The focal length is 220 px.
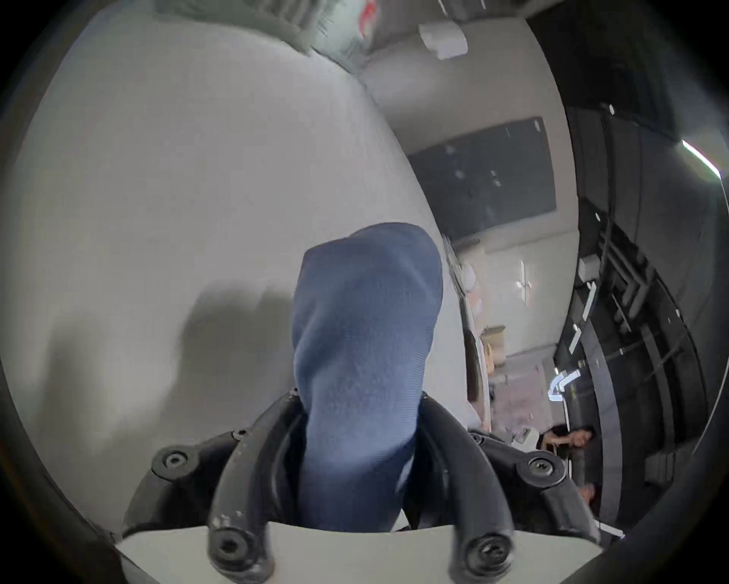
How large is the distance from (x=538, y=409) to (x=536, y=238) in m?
5.790

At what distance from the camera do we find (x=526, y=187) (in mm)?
2210

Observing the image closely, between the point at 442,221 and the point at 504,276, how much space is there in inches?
63.30

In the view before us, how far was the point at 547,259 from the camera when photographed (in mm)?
2845

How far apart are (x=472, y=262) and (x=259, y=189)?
132.19 inches

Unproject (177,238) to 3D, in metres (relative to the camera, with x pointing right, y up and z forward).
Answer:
(-0.124, 0.035, 0.104)

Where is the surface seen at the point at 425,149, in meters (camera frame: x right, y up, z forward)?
(0.747, 1.772, 2.252)

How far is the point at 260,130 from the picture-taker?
17.8 cm

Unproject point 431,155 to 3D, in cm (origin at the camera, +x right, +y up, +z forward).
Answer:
(83.0, 171.2, 229.2)

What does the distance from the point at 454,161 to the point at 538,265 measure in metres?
2.369

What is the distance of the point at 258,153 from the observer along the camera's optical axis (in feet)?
0.572

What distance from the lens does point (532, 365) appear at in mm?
5116

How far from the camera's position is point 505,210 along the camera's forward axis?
2.545 m

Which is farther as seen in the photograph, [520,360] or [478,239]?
[520,360]

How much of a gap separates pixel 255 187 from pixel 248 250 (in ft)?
0.215

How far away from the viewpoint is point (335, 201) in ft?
0.940

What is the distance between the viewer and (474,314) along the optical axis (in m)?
3.291

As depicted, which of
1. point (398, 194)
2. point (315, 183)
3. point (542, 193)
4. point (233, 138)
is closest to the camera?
point (233, 138)

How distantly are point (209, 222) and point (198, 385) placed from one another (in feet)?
0.368

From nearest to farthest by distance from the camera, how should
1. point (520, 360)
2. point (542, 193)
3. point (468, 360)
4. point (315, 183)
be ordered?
point (315, 183) < point (468, 360) < point (542, 193) < point (520, 360)

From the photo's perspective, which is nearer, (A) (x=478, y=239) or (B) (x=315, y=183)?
(B) (x=315, y=183)

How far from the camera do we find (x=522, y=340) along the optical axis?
174.40 inches

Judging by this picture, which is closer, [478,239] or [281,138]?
[281,138]
